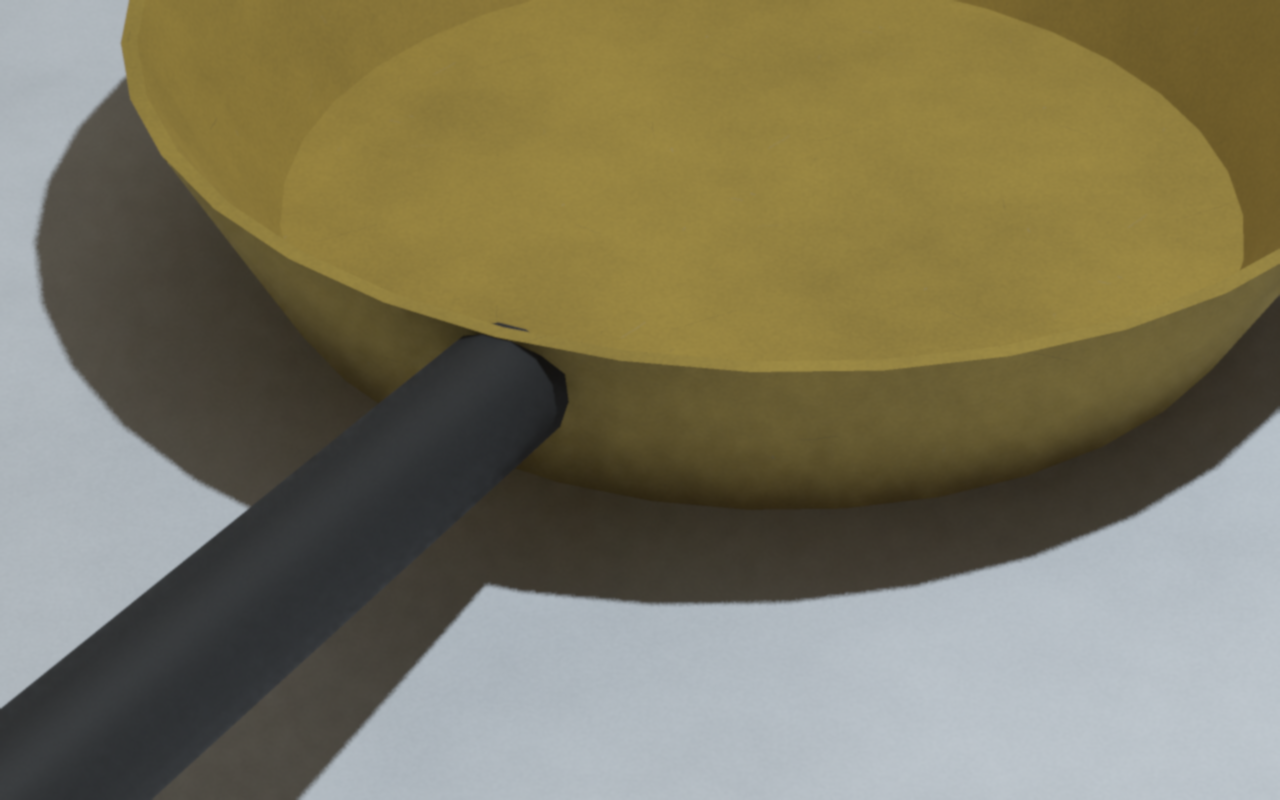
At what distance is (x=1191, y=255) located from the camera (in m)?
0.632

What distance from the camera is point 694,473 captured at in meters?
0.561

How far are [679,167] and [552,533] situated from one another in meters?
0.116

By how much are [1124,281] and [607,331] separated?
0.098 meters

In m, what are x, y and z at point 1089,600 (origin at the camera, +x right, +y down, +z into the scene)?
(0.074, 0.033, 0.552)

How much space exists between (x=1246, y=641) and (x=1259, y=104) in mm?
150

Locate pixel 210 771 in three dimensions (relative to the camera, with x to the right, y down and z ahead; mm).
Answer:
(-66, 57, 515)

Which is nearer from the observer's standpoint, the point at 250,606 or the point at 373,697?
the point at 250,606

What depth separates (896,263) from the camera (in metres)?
0.629

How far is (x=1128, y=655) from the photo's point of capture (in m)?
0.540

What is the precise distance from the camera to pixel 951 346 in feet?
1.989

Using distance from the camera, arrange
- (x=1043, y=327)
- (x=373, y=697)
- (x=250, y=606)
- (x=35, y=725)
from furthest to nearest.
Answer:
(x=1043, y=327) > (x=373, y=697) > (x=250, y=606) > (x=35, y=725)

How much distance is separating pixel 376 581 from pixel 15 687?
0.264 feet

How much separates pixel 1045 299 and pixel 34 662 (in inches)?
7.91

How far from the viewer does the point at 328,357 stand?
0.596 meters

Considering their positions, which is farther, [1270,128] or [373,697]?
[1270,128]

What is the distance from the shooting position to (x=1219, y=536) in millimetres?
567

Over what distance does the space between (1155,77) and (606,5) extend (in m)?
0.118

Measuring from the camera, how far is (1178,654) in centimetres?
54.1

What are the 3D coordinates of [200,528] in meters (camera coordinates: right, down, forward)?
(-0.075, 0.022, 0.566)

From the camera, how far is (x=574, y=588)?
55.3 cm

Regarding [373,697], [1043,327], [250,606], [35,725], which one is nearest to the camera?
[35,725]

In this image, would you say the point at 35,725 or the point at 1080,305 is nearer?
the point at 35,725
